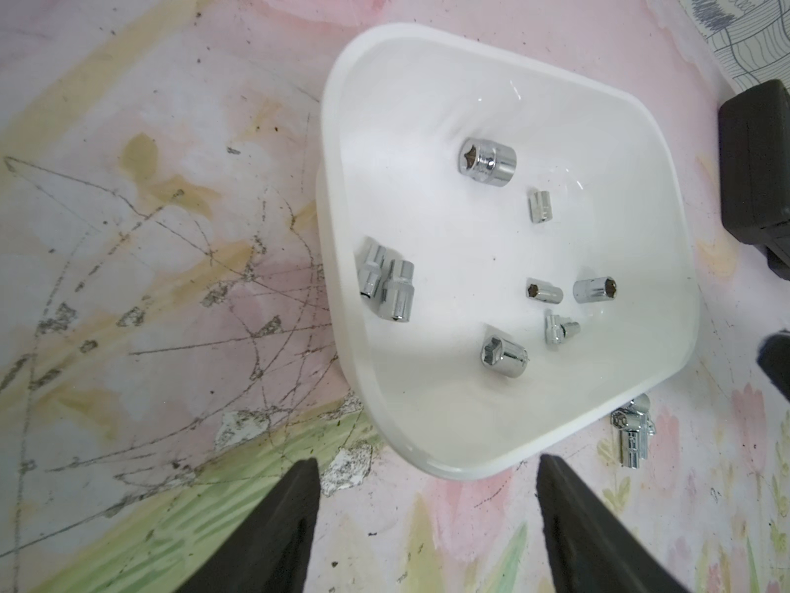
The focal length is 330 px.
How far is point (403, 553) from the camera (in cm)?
17.1
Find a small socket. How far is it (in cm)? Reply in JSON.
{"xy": [590, 291], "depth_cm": 25.3}
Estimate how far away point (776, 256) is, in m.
0.46
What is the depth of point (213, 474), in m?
0.14
